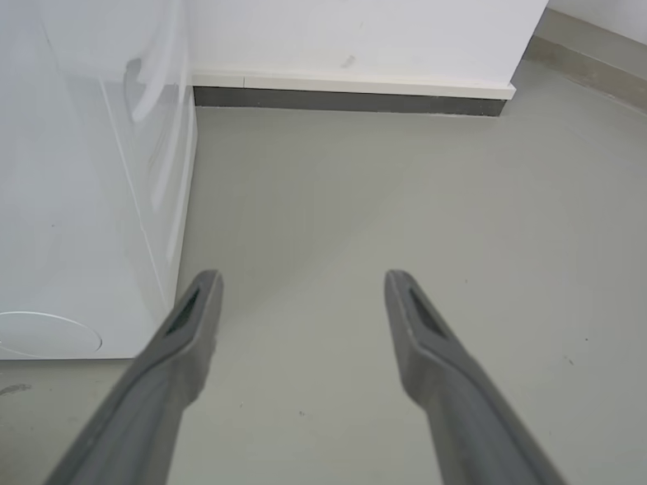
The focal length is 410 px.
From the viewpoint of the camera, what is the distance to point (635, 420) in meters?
0.528

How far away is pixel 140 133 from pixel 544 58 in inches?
48.59

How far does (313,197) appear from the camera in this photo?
728 mm

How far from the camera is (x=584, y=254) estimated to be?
28.18 inches

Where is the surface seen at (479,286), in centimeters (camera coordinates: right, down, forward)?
(23.9, 6.7, 64.1)

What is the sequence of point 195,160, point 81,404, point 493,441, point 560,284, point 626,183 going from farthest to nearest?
point 626,183, point 195,160, point 560,284, point 81,404, point 493,441

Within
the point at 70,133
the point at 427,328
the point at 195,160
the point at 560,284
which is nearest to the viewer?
the point at 427,328

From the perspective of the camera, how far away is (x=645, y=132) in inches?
40.25

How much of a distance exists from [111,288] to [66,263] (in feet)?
0.153

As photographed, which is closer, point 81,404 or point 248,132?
point 81,404

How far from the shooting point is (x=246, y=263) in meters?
0.614

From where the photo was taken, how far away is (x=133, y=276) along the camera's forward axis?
0.346m

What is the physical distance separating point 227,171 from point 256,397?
0.427 metres

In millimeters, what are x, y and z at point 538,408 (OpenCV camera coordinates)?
(272, 211, 520)

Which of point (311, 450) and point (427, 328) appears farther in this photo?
point (311, 450)

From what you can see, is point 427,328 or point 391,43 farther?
point 391,43

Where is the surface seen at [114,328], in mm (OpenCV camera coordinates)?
(-216, 89, 401)

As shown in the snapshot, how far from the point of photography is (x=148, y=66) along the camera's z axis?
1.317ft

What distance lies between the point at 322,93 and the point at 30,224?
2.338ft

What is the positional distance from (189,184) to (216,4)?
339 millimetres

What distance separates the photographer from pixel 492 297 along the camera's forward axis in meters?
0.628

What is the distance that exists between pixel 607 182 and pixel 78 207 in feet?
3.163

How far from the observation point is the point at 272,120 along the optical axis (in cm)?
87.0
